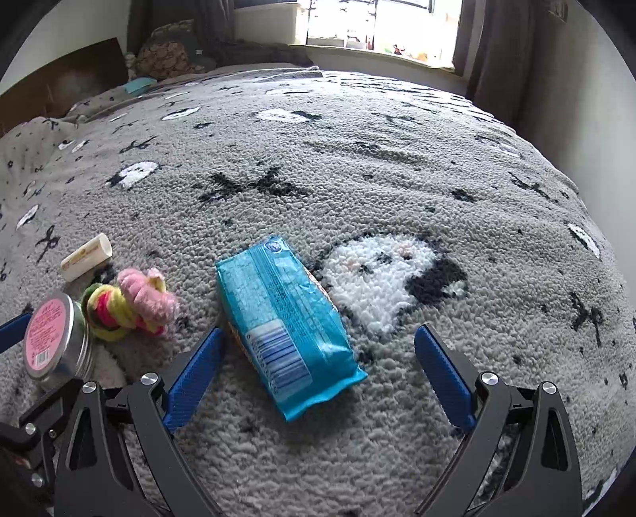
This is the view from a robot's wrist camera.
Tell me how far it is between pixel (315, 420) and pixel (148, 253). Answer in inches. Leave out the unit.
6.0

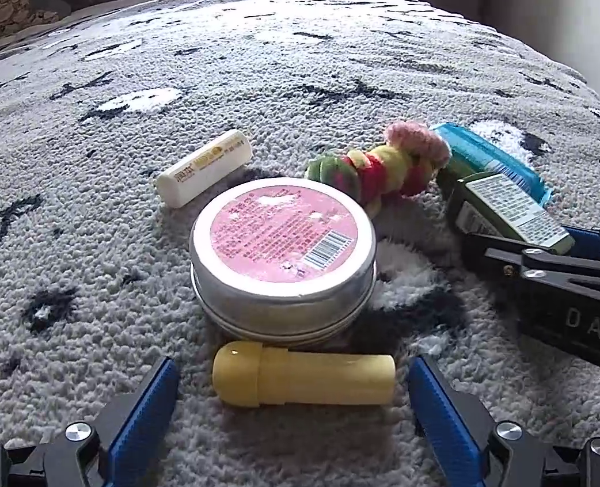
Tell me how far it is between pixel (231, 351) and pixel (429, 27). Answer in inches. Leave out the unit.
25.7

